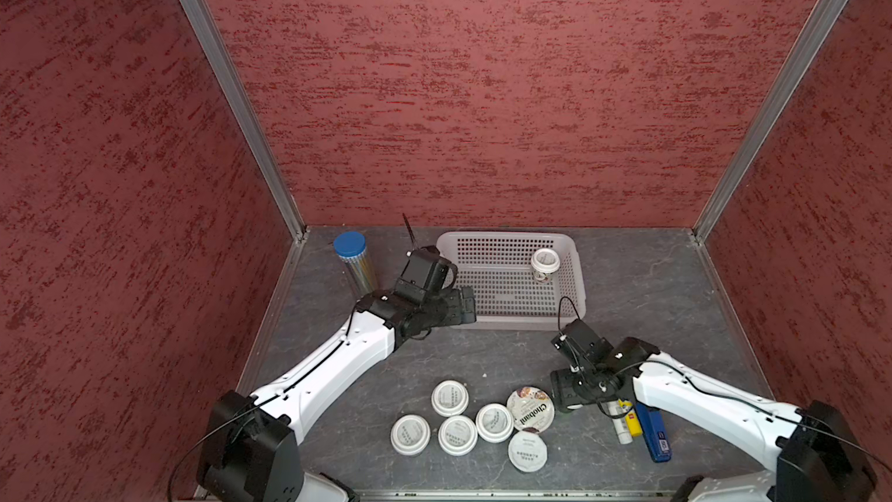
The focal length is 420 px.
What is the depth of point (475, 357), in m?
0.979
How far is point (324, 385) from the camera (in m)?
0.477
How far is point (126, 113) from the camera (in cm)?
66.4
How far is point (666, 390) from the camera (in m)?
0.541
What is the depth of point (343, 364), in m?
0.503
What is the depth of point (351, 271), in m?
0.961
